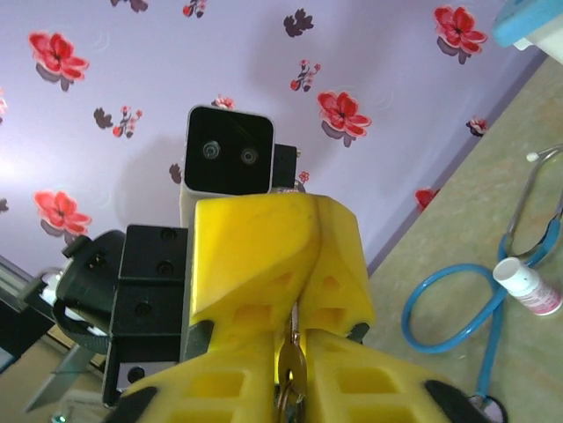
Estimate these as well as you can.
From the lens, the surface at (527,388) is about 26.9 centimetres away.
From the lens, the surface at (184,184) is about 16.1 centimetres away.
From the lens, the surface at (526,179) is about 43.4 centimetres away.
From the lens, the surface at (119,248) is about 20.6 centimetres away.
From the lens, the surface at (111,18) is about 64.9 centimetres away.
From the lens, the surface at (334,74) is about 67.2 centimetres away.
